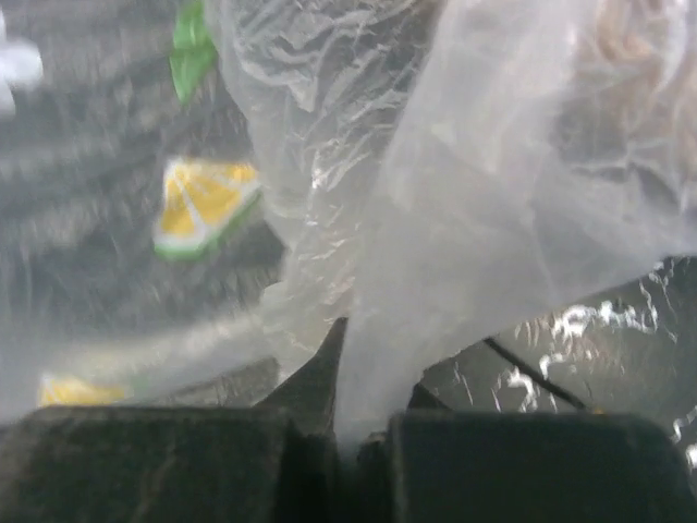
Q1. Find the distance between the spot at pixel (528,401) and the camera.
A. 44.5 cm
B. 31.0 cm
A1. B. 31.0 cm

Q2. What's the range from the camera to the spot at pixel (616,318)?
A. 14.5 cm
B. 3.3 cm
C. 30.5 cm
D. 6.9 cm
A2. C. 30.5 cm

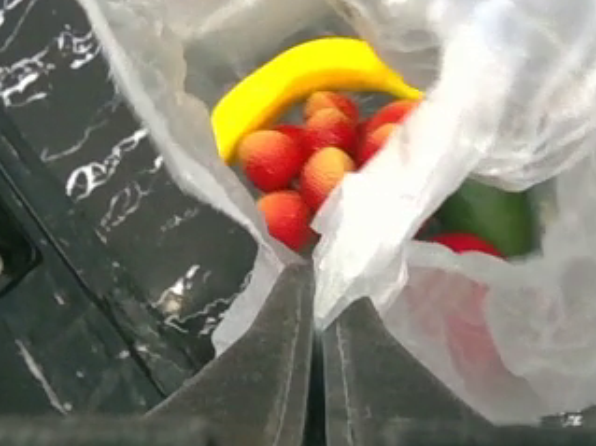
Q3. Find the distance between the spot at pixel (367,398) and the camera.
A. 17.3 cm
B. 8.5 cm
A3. B. 8.5 cm

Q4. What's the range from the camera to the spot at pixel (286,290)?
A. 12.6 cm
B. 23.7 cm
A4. A. 12.6 cm

